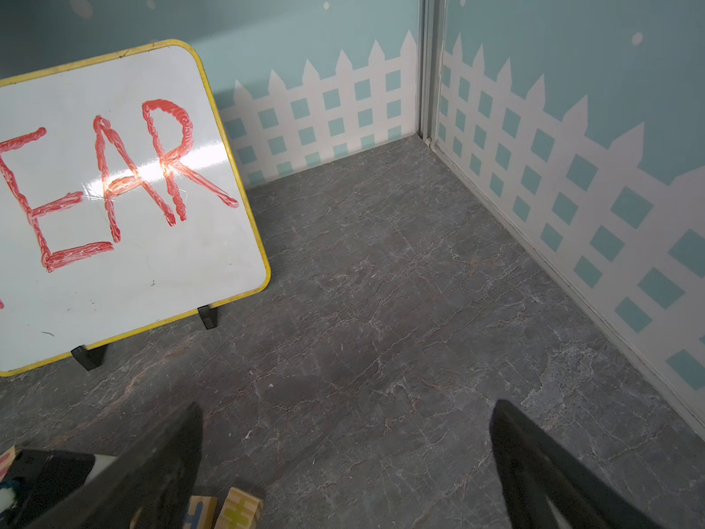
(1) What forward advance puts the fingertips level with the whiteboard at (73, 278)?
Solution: Approximately 23.5 centimeters
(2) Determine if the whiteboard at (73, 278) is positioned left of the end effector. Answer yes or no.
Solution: Yes
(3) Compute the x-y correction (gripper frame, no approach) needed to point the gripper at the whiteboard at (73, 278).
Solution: 32.5 centimeters to the left, 8.9 centimeters down
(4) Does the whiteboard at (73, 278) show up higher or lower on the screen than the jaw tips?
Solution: Higher
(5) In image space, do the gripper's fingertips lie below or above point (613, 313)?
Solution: Below
